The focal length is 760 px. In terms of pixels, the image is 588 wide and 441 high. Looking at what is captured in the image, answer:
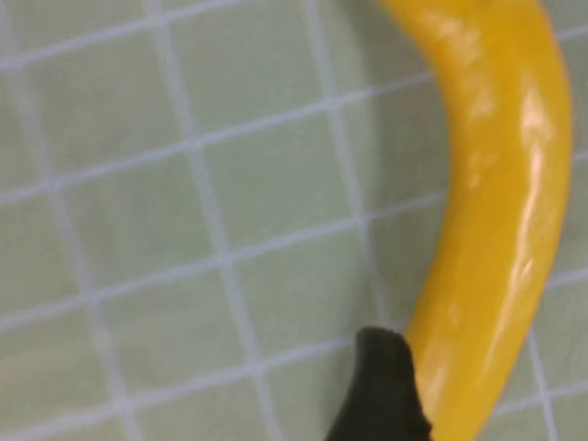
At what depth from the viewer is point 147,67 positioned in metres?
0.258

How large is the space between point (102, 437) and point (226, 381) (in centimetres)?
5.0

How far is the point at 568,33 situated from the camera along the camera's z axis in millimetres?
258

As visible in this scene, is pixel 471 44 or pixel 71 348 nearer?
pixel 471 44

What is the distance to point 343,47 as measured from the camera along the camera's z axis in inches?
10.13

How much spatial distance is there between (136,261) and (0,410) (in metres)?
0.074

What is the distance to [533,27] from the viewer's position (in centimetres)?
23.1

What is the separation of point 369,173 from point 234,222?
50 millimetres

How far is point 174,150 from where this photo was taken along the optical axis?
26.2 cm

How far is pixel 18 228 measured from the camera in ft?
0.871

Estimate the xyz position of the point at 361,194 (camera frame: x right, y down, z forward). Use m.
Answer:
(0.024, -0.009, 0.265)

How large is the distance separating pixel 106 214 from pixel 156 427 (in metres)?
0.080

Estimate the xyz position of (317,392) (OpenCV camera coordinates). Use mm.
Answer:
(9, 63, 276)

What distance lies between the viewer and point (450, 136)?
0.816 ft

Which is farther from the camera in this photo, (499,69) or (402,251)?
(402,251)

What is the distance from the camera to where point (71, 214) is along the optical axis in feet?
0.869

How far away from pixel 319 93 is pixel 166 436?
13.5cm

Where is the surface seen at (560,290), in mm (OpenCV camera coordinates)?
(95, 25, 272)

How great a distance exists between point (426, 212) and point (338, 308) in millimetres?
46

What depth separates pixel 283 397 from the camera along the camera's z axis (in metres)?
0.276

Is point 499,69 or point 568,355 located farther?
point 568,355
